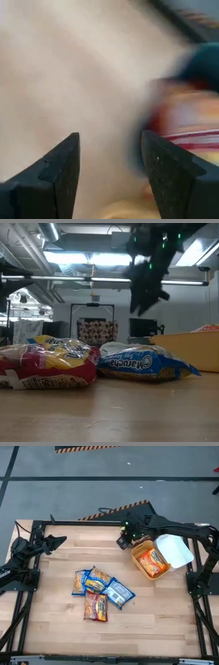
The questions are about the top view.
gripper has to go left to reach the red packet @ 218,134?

no

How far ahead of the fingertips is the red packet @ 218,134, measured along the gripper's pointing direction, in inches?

around 2.2 inches

